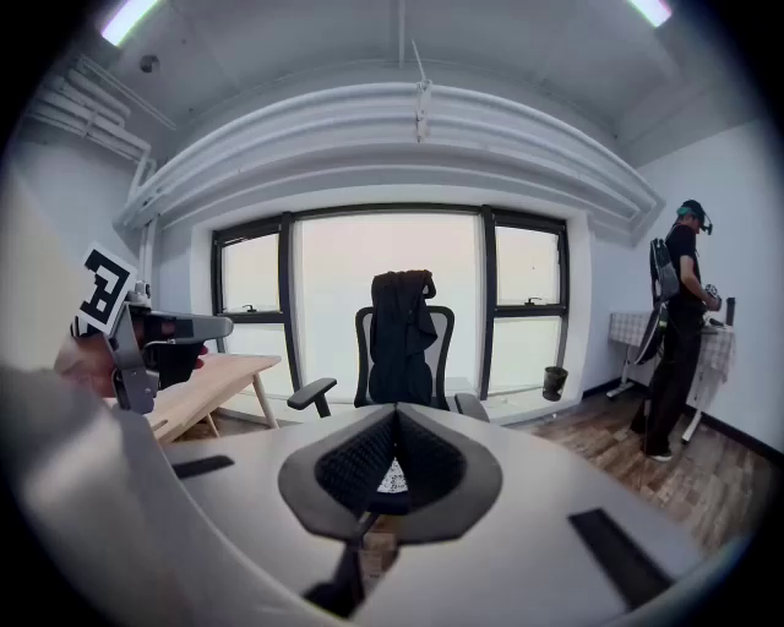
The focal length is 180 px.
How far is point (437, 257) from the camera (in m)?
1.442
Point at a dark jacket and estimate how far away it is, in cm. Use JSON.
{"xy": [401, 325], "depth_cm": 92.0}
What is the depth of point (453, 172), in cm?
106.4
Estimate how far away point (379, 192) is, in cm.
118.7
